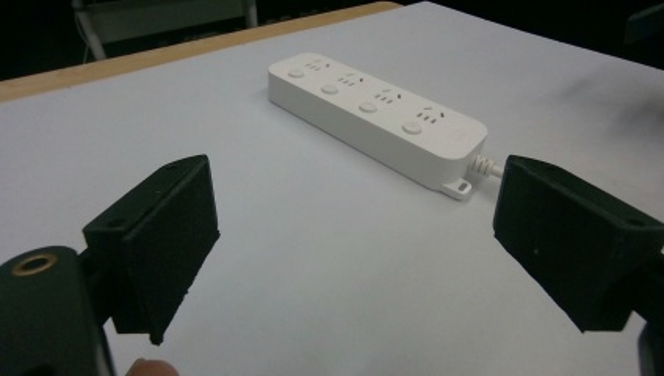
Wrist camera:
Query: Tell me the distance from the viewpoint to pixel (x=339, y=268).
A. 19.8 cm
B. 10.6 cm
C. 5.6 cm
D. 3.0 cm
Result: A. 19.8 cm
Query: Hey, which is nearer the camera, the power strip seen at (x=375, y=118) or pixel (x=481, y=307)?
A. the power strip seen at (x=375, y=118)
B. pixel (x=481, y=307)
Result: B. pixel (x=481, y=307)
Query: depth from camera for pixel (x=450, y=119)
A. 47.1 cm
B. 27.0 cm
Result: B. 27.0 cm
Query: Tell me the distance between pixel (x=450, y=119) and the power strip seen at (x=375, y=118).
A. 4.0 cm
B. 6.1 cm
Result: B. 6.1 cm
